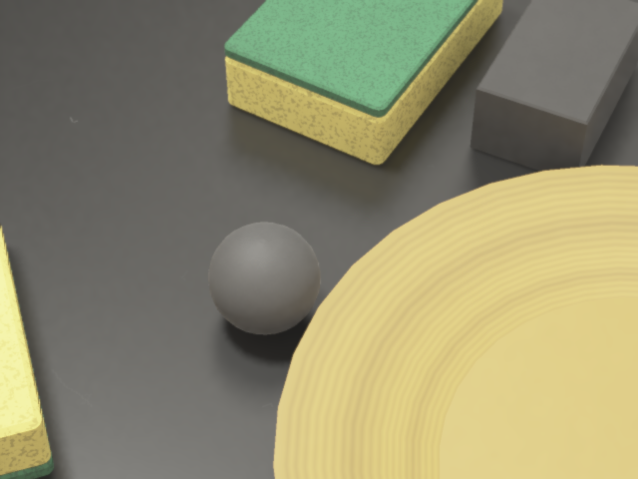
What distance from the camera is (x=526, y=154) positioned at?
0.550m

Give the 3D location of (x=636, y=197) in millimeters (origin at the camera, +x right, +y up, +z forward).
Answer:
(120, 16, 525)

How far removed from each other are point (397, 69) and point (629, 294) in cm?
12.6

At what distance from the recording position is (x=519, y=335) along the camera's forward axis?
1.626 feet

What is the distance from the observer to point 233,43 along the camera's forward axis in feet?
1.825

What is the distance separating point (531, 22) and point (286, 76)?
10.3cm

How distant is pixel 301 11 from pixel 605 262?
0.162m

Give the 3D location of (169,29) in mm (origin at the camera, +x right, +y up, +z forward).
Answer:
(-66, 92, 612)

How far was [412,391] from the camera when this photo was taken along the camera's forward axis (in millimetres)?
475

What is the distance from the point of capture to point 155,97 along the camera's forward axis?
0.584 meters

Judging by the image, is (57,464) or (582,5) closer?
(57,464)

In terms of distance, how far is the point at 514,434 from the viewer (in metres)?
0.468

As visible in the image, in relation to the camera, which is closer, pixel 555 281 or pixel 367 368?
pixel 367 368

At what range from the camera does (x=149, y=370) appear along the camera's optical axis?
1.612 ft

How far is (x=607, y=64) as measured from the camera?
0.546m

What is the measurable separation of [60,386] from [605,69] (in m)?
0.241

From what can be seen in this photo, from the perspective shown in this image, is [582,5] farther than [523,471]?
Yes

